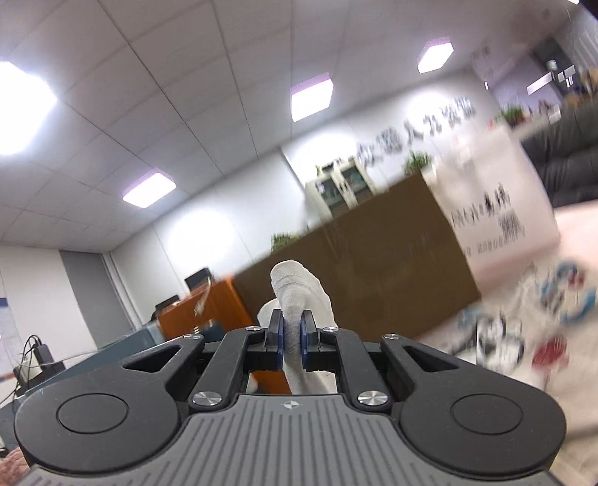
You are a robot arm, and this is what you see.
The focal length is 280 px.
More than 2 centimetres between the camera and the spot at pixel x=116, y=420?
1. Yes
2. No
1. Yes
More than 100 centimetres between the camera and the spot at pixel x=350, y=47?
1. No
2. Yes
2. Yes
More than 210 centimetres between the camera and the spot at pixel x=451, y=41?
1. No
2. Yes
2. Yes
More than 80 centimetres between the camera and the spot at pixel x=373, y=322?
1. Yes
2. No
2. No
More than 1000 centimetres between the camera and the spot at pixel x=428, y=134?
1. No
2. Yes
1. No
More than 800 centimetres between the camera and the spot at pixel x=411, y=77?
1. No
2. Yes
1. No
